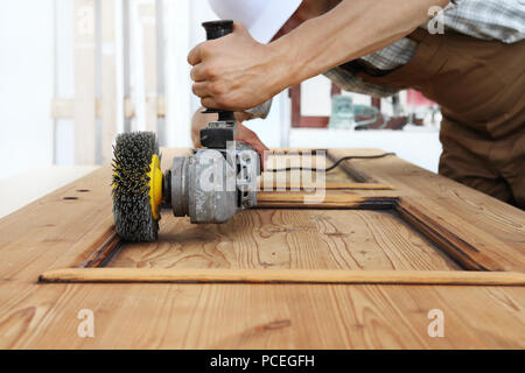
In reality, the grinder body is 4 inches wide.
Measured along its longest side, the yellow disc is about 3 inches.
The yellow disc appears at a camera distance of 34 inches.
